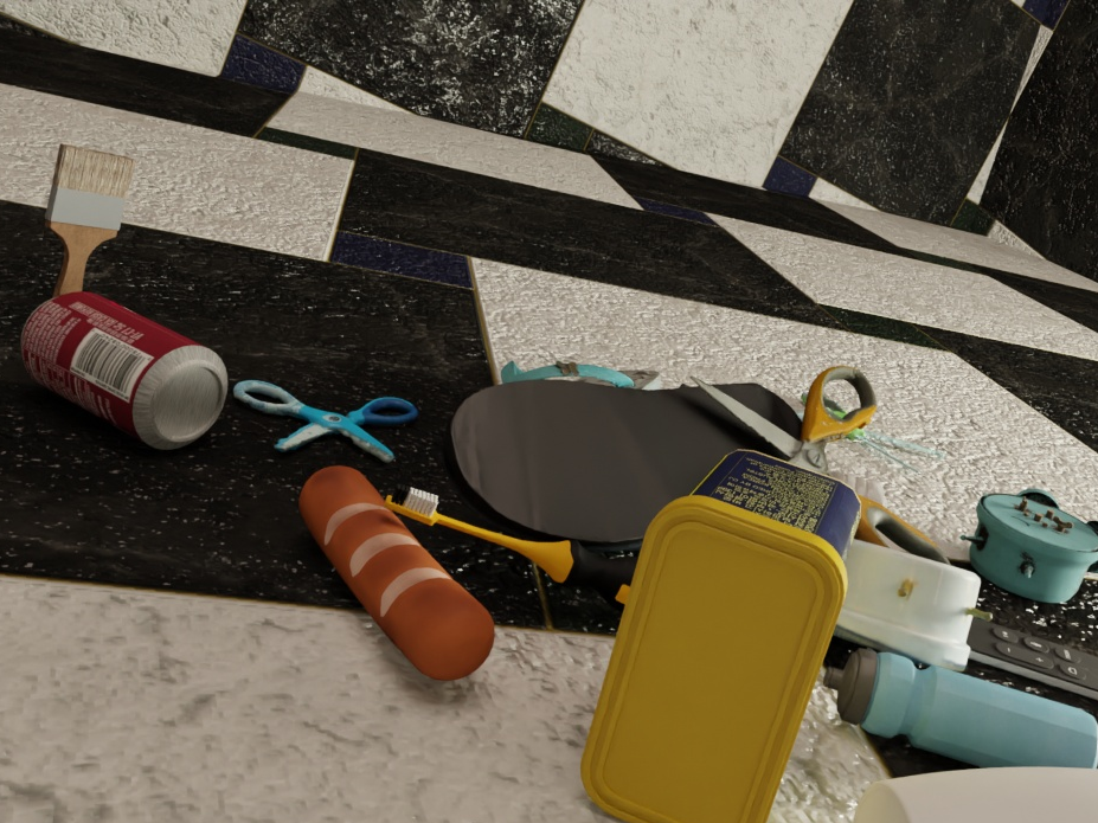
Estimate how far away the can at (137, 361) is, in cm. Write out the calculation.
Edges: (26, 321), (219, 417)
Physical size parallel to the image plane ~ 12.6 cm
Apparent size = sqrt((219 - 26)**2 + (417 - 321)**2) = 216 px
Focal length ~ 1090 px
Distance from the camera = focal length * physical size / apparent size = 1090 * 12.6 / 216 = 63.6 cm
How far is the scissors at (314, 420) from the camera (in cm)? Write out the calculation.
Edges: (231, 391), (417, 415)
Physical size parallel to the image plane ~ 12.3 cm
Apparent size = sqrt((417 - 231)**2 + (415 - 391)**2) = 188 px
Distance from the camera = focal length * physical size / apparent size = 1090 * 12.3 / 188 = 71.3 cm
